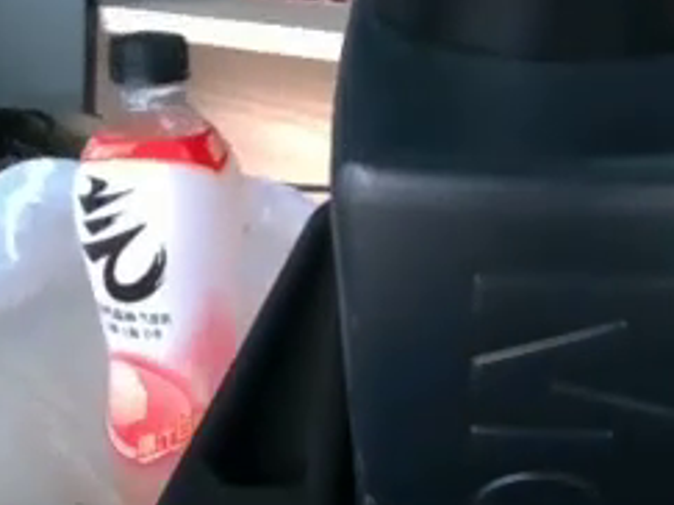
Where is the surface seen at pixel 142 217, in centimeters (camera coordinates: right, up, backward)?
(-7.1, 1.3, -34.8)

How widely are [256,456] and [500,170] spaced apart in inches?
1.62

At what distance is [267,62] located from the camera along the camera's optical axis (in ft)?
2.50

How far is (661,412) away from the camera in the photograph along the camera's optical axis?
67mm

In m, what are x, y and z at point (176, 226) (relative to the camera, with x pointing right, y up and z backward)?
(-0.059, 0.010, -0.351)

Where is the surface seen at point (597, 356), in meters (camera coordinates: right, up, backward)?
(0.019, -0.008, -0.065)

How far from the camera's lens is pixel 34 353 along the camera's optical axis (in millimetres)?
404

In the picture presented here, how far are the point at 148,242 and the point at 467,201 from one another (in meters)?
0.30

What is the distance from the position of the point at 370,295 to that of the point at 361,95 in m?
0.01

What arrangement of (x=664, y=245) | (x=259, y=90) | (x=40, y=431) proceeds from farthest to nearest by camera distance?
(x=259, y=90), (x=40, y=431), (x=664, y=245)

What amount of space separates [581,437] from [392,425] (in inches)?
0.58

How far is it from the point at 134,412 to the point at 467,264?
34.3 centimetres

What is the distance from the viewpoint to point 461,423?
6.9 cm

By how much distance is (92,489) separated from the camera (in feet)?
1.38

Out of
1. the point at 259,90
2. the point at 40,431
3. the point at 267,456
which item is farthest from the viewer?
the point at 259,90

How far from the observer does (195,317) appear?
0.37 meters

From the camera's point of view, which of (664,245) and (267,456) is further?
(267,456)

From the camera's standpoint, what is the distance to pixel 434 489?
0.07 meters

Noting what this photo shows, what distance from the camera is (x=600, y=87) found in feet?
0.21

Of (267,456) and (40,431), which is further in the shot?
(40,431)

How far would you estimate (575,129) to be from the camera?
0.06m

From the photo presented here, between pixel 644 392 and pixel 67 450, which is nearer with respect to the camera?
pixel 644 392
